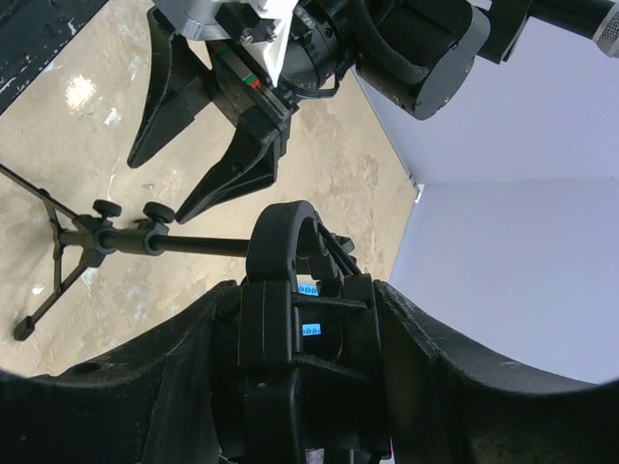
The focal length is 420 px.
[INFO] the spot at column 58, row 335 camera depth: 39.1 centimetres.
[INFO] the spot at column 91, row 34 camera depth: 41.0 centimetres.
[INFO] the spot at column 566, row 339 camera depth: 71.1 centimetres.
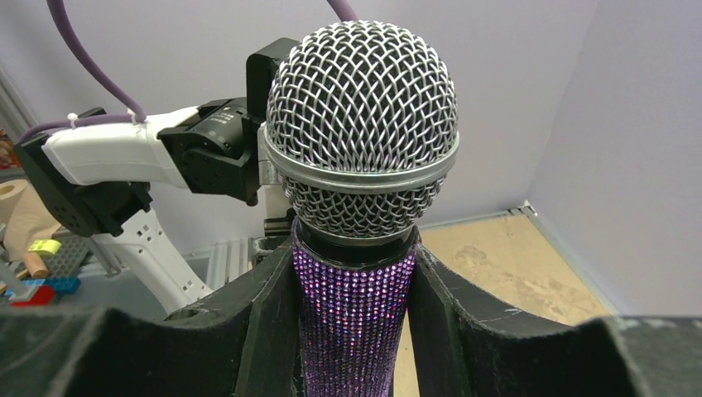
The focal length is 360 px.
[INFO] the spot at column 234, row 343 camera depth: 6.6 centimetres.
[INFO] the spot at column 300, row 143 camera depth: 8.2 centimetres.
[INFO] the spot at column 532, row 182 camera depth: 95.4 centimetres.
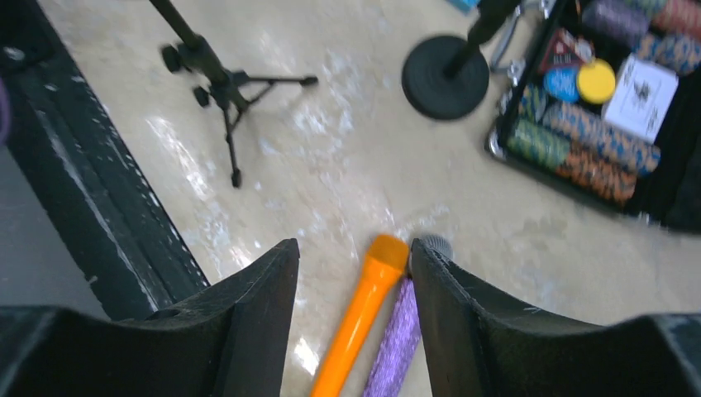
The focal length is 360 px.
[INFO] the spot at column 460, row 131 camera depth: 45.4 centimetres.
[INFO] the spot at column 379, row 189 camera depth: 44.4 centimetres.
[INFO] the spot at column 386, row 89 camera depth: 45.0 centimetres.
